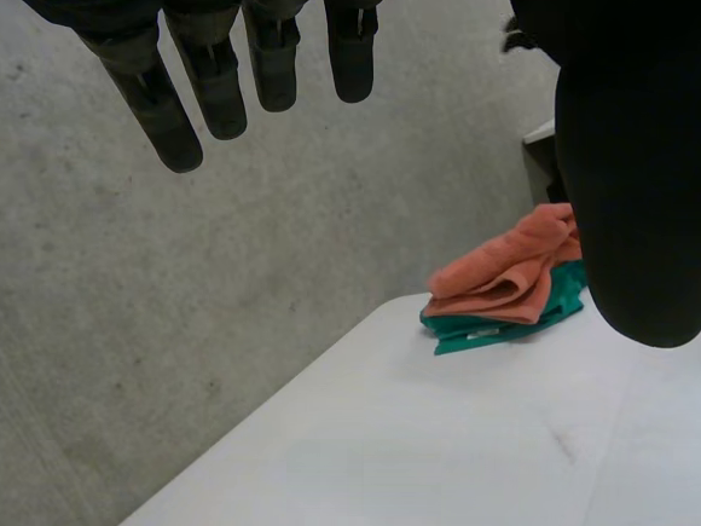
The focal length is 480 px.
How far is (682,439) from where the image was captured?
0.353 metres

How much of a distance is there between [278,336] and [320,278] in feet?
0.490

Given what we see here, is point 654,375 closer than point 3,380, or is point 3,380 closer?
point 654,375

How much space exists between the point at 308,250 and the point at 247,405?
304 millimetres

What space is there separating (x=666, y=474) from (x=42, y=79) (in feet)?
2.641

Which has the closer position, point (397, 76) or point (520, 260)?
point (520, 260)

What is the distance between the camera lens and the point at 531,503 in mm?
359

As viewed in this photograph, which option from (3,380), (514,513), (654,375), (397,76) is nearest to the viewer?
(514,513)

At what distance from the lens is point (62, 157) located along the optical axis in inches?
25.01

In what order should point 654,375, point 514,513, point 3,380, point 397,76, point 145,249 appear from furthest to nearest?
point 397,76, point 145,249, point 3,380, point 654,375, point 514,513

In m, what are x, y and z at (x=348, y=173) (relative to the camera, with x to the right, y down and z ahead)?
(-0.004, -0.192, 1.025)

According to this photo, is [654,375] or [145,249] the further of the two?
[145,249]

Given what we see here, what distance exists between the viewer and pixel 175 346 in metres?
0.701

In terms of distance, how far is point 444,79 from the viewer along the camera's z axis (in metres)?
1.376

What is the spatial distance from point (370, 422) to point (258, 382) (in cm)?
27.9

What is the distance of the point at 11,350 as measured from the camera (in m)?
0.563

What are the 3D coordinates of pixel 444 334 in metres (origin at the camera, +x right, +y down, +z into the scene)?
(0.137, 0.104, 0.691)

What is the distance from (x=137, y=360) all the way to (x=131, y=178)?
0.261 m

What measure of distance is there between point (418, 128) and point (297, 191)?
481 mm

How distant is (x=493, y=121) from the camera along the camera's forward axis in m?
1.565

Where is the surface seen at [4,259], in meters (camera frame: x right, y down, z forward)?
(-0.413, -0.004, 0.573)

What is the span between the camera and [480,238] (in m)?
1.382

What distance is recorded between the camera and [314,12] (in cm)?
102.7
